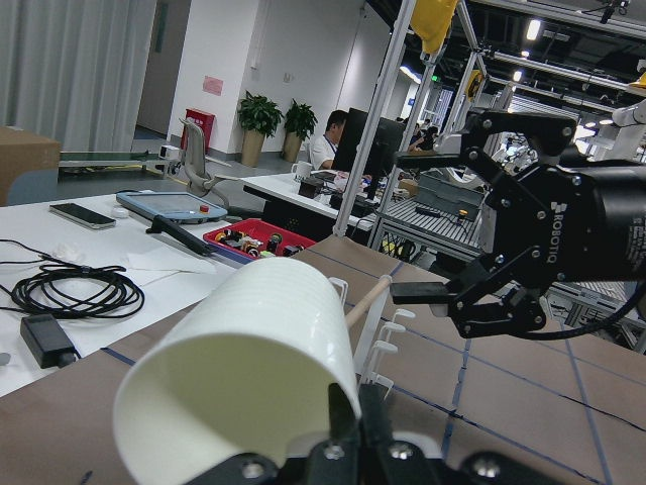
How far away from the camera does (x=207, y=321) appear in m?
0.15

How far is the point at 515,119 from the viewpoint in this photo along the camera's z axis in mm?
273

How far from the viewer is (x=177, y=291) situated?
102.1cm

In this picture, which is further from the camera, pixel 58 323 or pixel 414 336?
pixel 414 336

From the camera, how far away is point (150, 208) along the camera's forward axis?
4.488ft

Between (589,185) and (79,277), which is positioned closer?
(589,185)

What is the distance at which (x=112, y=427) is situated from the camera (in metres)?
0.52

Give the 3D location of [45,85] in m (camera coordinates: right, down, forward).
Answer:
(-2.110, -1.200, 3.522)

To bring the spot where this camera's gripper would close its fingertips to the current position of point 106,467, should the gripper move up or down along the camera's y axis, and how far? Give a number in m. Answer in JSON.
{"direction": "down", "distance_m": 0.168}

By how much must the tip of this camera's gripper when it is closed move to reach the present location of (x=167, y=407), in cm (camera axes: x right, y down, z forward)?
(-7.1, 0.2, 1.2)

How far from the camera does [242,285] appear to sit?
0.18 meters

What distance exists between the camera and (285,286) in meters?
0.18

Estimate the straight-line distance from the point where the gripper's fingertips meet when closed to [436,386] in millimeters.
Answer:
696

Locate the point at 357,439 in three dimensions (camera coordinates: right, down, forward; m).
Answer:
(0.008, 0.050, 0.121)

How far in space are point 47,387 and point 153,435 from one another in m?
0.48

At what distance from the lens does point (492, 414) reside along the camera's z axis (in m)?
0.77

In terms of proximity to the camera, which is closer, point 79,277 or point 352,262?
point 79,277

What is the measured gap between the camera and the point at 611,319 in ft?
1.10

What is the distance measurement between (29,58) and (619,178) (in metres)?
4.04

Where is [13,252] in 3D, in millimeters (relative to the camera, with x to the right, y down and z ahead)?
(-654, 16, 979)

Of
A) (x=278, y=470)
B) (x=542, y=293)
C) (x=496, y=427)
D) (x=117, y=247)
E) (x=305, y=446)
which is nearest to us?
(x=278, y=470)

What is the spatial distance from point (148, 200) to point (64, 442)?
1044mm

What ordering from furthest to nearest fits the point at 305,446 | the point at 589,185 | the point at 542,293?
1. the point at 542,293
2. the point at 589,185
3. the point at 305,446

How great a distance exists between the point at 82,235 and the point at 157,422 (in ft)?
3.67

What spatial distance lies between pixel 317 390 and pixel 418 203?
237.3 centimetres

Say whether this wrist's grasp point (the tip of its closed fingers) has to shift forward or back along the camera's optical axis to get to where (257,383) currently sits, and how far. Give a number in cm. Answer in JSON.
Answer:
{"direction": "forward", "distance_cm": 4.1}

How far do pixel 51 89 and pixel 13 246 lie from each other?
3.17m
